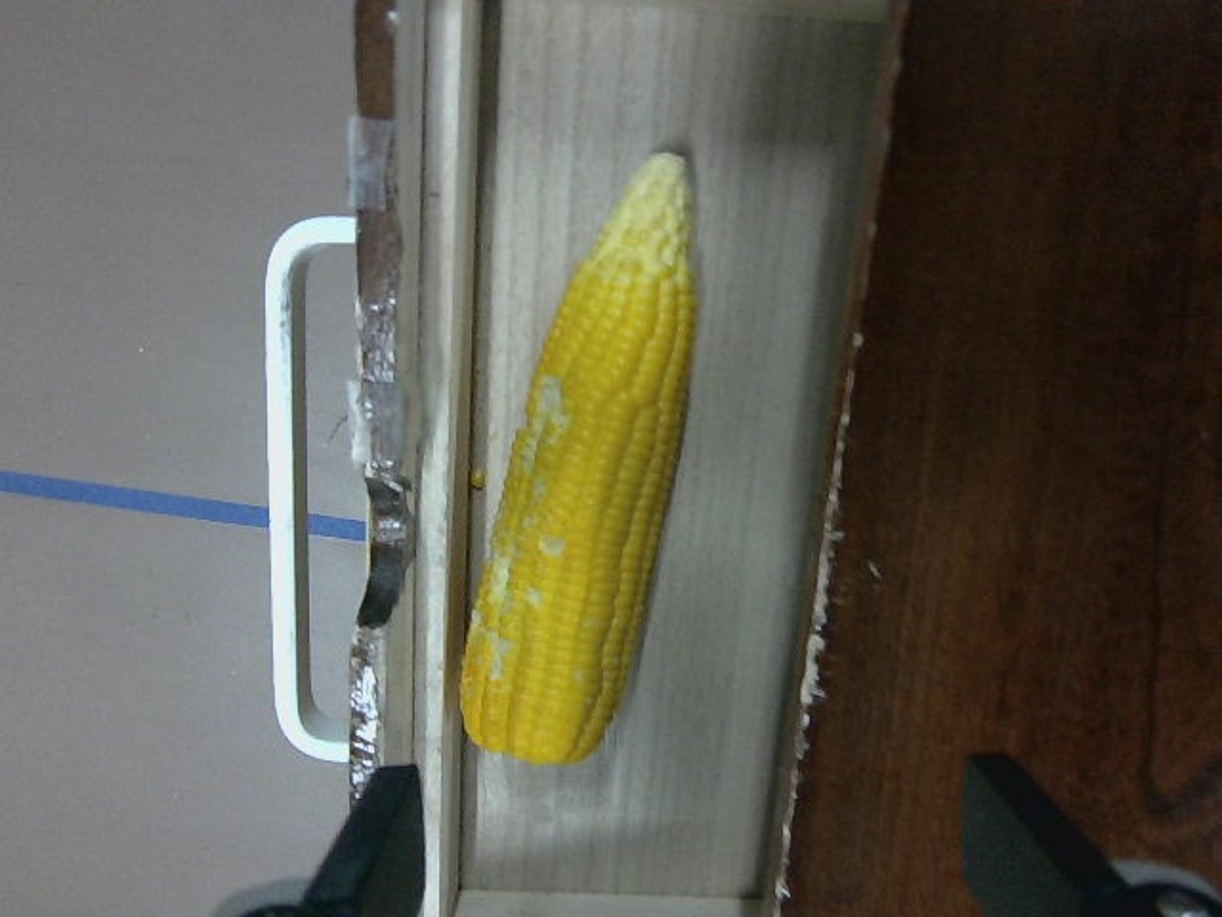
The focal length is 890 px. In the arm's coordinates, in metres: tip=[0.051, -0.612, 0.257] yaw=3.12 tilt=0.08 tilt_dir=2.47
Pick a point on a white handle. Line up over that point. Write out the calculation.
White handle: pixel (287, 367)
Spot straight below the gripper: (636, 596)
Error right in the picture ≈ -0.105 m
Error up in the picture ≈ 0.070 m
Picture right, in the arm's axes = (cos(yaw), sin(yaw)) = (cos(3.12), sin(3.12)) = (-1.000, 0.022)
Picture up, in the arm's axes = (-sin(yaw), cos(yaw)) = (-0.022, -1.000)
Move = error right × picture right + error up × picture up = -0.105 × (-1.000, 0.022) + 0.070 × (-0.022, -1.000) = (0.103, -0.072) m
Goal = tip + move = (0.051, -0.612) + (0.103, -0.072) = (0.154, -0.684) m
Length of the move = √(0.103² + (-0.072)²) = 0.126 m
Lined up before moving (within 0.02 m)? 0.126 ≥ 0.02, so no
